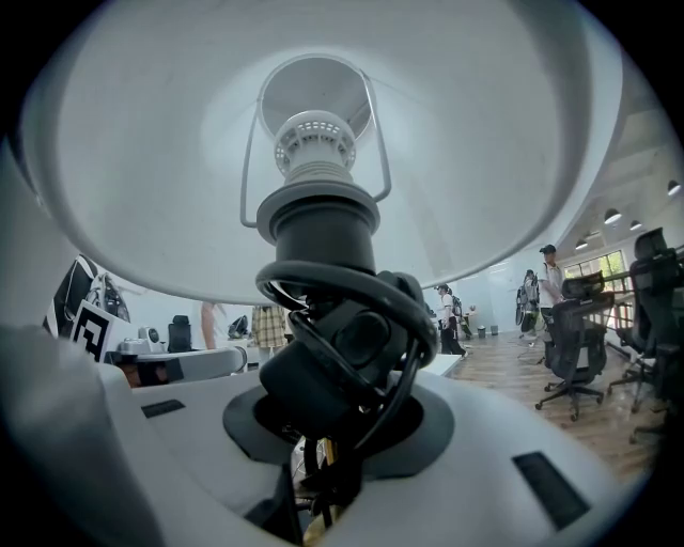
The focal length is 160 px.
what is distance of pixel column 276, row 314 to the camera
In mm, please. 1970 millimeters from the camera.
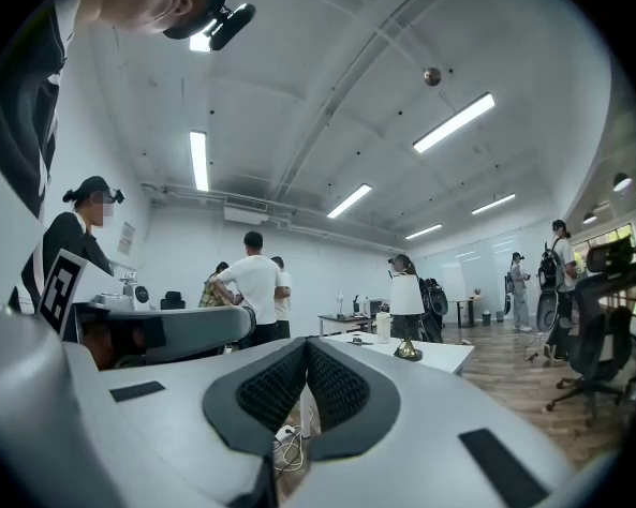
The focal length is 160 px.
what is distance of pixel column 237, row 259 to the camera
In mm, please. 3365 millimeters from the camera.
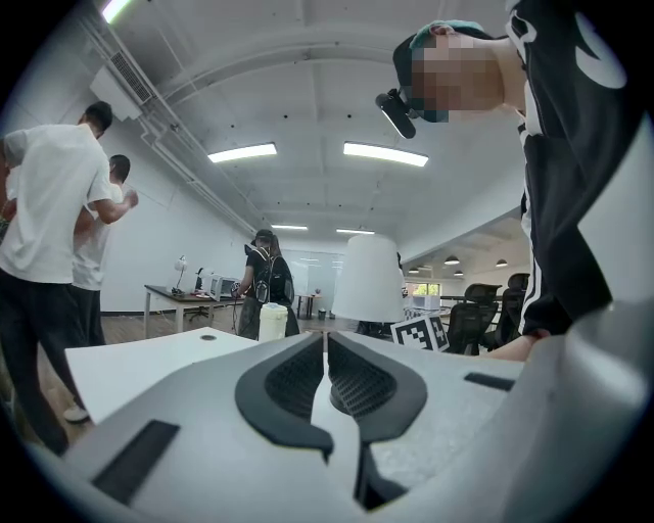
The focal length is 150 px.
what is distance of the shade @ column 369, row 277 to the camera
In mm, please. 269 millimeters from the camera.
